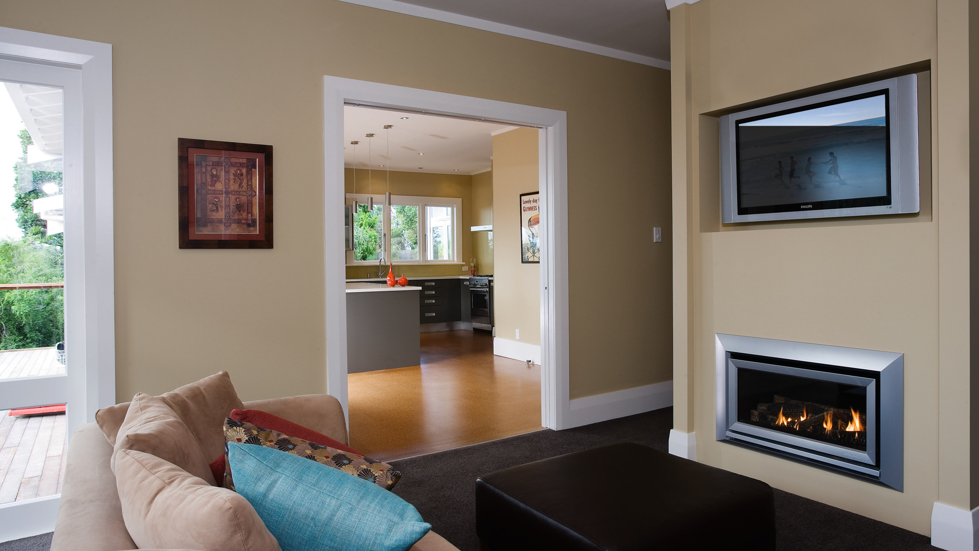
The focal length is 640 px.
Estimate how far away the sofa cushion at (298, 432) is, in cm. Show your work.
Edges: (230, 415), (362, 453)
True size ≈ 36.9 cm
Apparent size = sqrt((362 - 230)^2 + (453 - 415)^2) = 137 px
Distance = focal length * true size / apparent size = 640 * 36.9 / 137 = 172.4 cm
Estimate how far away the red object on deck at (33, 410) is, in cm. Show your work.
Edges: (8, 412), (65, 408)
True size ≈ 26.2 cm
Apparent size = sqrt((65 - 8)^2 + (412 - 408)^2) = 57 px
Distance = focal length * true size / apparent size = 640 * 26.2 / 57 = 294.2 cm
